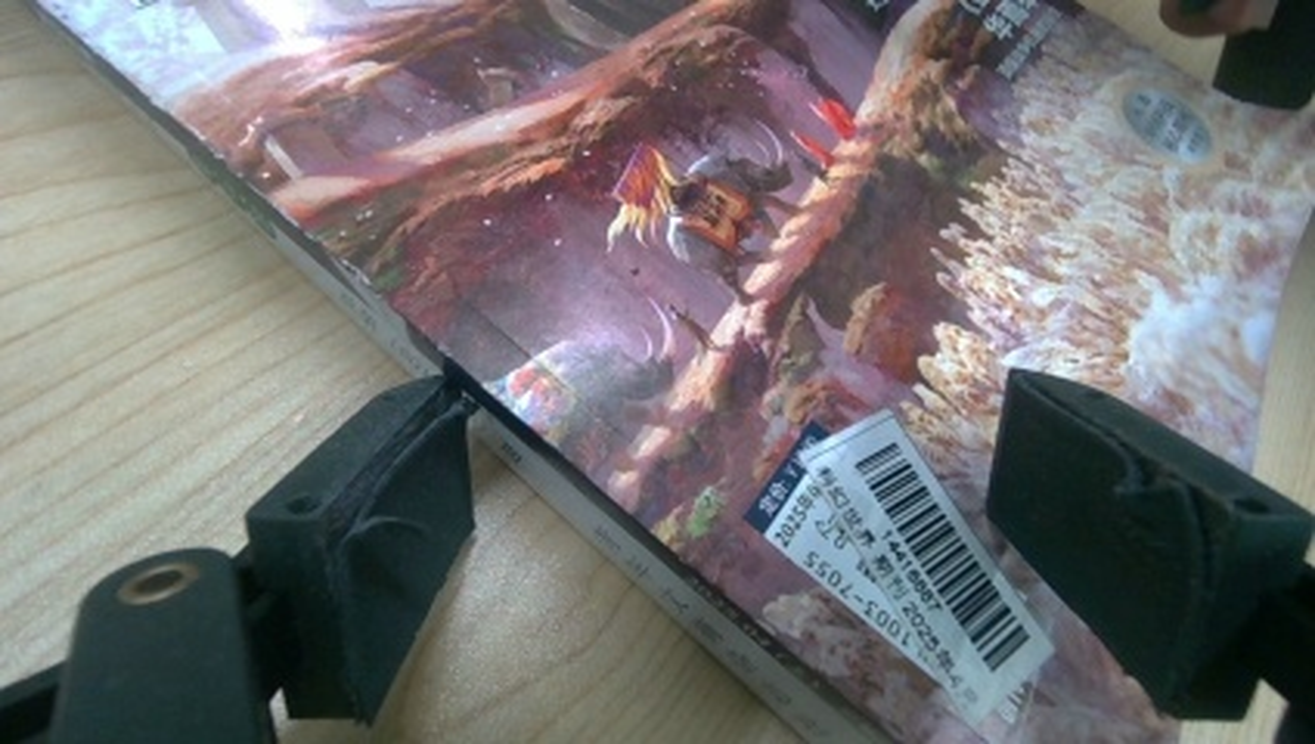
A ruler laid along the barcode label would read about 38 mm.
The barcode label sits 87 mm from the camera.
In this image, the depth of the magazine is roughly 101 mm.
